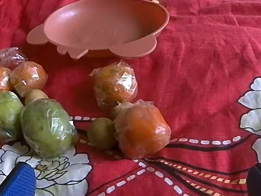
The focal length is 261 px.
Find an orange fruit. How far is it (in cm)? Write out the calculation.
Location: (142, 129)
Edges: (126, 108), (154, 154)
Size in the image = sqrt((154 - 126)**2 + (154 - 108)**2) = 54 px
Physical size ~ 4.0 cm
Distance = focal length * physical size / size in the image = 261 * 4.0 / 54 = 19.3 cm
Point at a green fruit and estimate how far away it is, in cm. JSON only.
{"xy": [48, 126], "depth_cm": 20.0}
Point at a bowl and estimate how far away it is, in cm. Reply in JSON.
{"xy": [102, 26], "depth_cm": 33.5}
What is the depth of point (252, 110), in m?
0.207
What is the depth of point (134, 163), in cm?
19.2
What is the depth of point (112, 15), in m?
0.346
